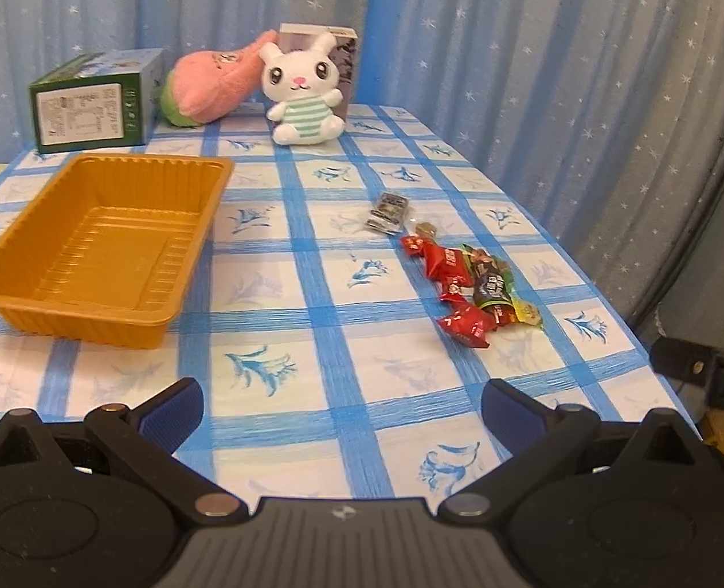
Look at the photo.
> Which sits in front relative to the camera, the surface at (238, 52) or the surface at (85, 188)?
The surface at (85, 188)
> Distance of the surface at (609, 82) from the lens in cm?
About 88.3 centimeters
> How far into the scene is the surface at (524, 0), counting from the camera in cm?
About 74.1 centimeters
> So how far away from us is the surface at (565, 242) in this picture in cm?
About 123.2 centimeters
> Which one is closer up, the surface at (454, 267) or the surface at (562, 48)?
The surface at (454, 267)
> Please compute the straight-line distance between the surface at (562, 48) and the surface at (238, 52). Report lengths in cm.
About 74.8 centimeters
